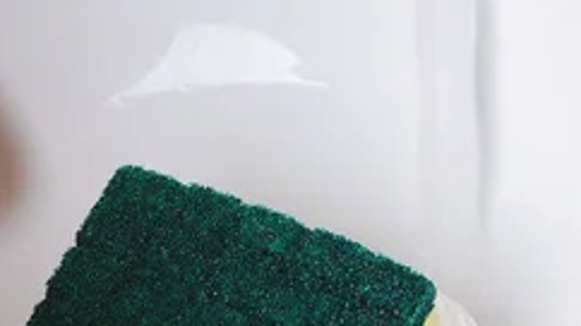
### So how far away from us is the dish sponge at (229, 286) in this picture in cm?
Its depth is about 41.6cm.

### What is the distance between the camera and the spot at (102, 293) in cm?
Looks like 41.9cm.

### In this photo, does the spot at (250, 37) lie less than 18cm from the point the shot was taken from? Answer yes or no.
no

### Check whether the distance from the camera to the spot at (414, 125) exceeds 25cm. Answer yes or no.
yes

### I'd like to know the distance between the spot at (102, 293) and the dish sponge at (229, 286). Answer in cm.
Approximately 2.7cm.

### From the camera, how far is the spot at (66, 140) in cm?
About 44.2cm.

